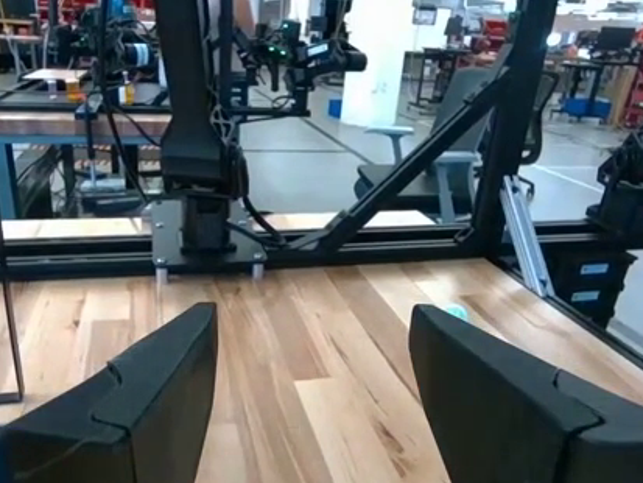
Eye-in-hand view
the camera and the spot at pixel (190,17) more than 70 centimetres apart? No.
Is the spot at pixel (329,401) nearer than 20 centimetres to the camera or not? No.
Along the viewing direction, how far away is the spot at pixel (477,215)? Approximately 67.9 centimetres.
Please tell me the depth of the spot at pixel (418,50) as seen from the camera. Approximately 491.1 centimetres.
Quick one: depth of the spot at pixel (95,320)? Approximately 46.9 centimetres.
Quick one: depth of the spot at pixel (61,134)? Approximately 145.1 centimetres.
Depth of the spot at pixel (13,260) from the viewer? Approximately 52.8 centimetres.
